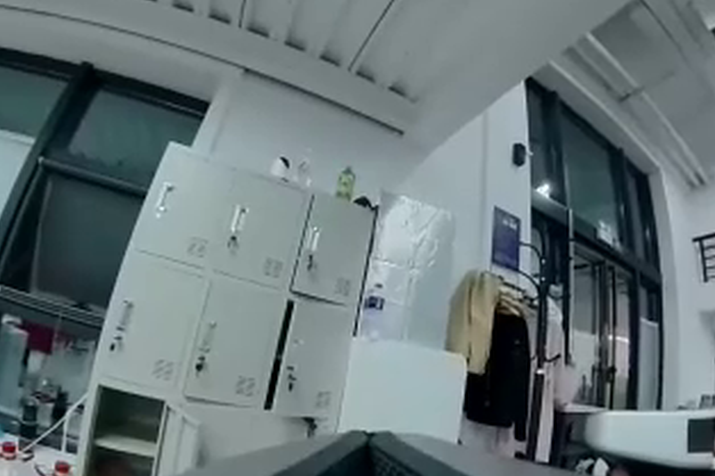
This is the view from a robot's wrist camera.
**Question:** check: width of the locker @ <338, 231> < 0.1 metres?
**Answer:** No.

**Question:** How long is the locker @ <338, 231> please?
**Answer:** 0.42 metres.

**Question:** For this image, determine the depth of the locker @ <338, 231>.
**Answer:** 1.41 metres.

